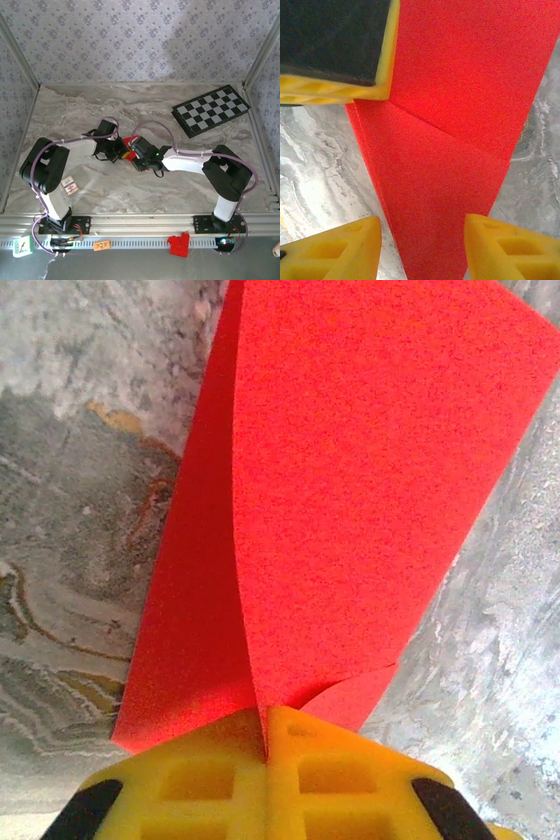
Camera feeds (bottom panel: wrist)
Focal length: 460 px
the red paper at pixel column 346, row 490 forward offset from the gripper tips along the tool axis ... 2cm
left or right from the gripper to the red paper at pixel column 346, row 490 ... right
